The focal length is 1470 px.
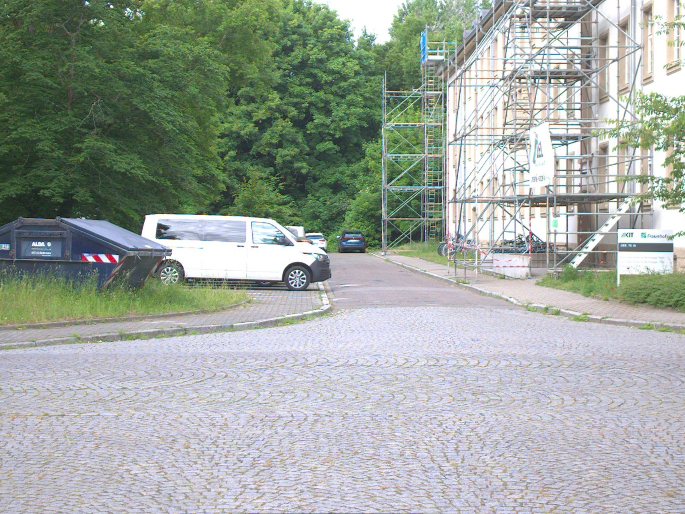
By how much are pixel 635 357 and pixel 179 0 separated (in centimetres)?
4822

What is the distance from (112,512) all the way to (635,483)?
318cm

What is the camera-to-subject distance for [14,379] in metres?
14.4

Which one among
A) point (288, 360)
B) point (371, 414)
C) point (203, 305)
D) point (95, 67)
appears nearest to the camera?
point (371, 414)

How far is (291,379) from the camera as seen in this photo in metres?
14.6

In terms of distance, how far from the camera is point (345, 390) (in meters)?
13.6

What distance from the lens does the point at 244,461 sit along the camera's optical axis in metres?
9.53

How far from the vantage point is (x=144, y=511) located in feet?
25.8

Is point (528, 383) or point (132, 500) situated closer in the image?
point (132, 500)

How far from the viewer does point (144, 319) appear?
80.6ft

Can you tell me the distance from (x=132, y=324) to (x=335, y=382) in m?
9.84

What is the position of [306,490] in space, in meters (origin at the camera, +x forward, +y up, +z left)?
(8.59, -1.36, 0.21)

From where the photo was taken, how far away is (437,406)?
41.1 feet

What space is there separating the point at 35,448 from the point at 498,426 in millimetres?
3525

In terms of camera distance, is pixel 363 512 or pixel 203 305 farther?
pixel 203 305

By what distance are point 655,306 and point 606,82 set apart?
2143 centimetres

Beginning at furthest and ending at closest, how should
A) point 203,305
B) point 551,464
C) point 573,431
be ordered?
point 203,305
point 573,431
point 551,464

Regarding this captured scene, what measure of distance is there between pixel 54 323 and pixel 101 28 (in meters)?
35.5

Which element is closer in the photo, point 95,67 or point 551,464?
point 551,464

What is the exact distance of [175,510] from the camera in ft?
26.2

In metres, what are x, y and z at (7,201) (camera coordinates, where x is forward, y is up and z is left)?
(54.29, 2.06, 12.42)

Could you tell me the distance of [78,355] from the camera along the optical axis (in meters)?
17.1

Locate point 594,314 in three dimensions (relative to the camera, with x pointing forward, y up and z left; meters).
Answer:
(27.21, -1.05, -4.67)
